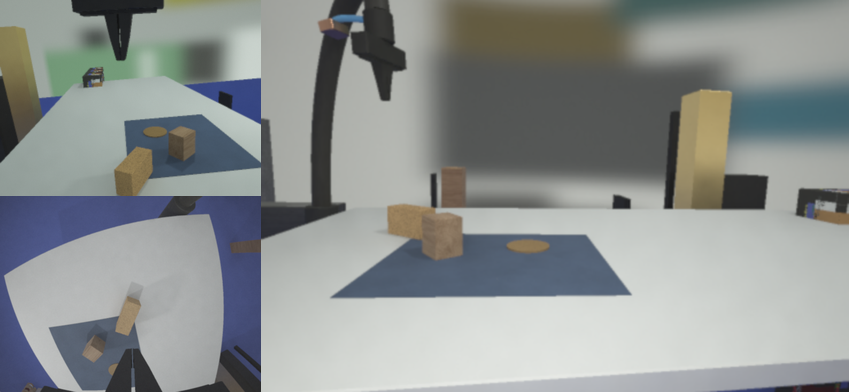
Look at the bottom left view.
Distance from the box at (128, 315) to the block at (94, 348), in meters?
0.170 m or so.

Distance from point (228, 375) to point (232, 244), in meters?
1.462 m or so.

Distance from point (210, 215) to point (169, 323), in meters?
1.401 m or so.

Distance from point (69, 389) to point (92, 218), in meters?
1.391 m or so.

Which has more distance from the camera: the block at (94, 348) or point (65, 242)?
Point (65, 242), it's more distant.

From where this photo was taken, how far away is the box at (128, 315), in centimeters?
I'd say 40.5 cm.

